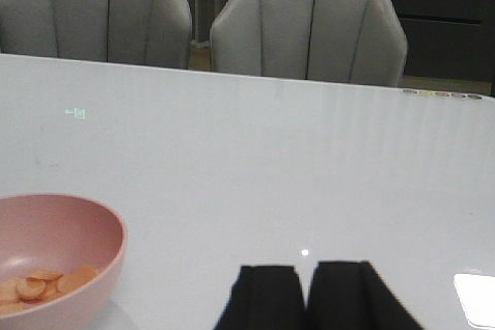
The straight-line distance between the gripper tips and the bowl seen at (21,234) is 0.330m.
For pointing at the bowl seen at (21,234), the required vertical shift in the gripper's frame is down.
